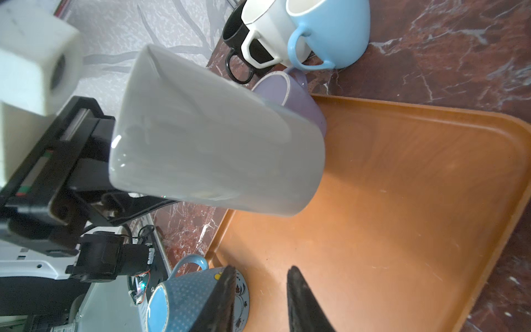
**Question:** If an editor dragged the two together until they overlapped, respecting occlusion by depth, which of the purple mug at <284, 90> or the white mug at <207, 145> would stay fully visible?
**Answer:** the white mug

**Question:** If both were the same real size, which would look bigger in the photo: the white mug at <207, 145> or the purple mug at <284, 90>?
**Answer:** the white mug

**Question:** Reading the image line by line, starting at the top like a page of text, which of the blue flowered mug at <179, 296> or the purple mug at <284, 90> comes later?
**Answer:** the blue flowered mug

**Question:** A curtain drawn across the picture starting from the right side would cover which first, the purple mug at <284, 90> or the blue flowered mug at <179, 296>?
**Answer:** the purple mug

**Question:** Which vertical rule-of-thirds line is the blue flowered mug at <179, 296> nearer to: left or right?
**Answer:** left

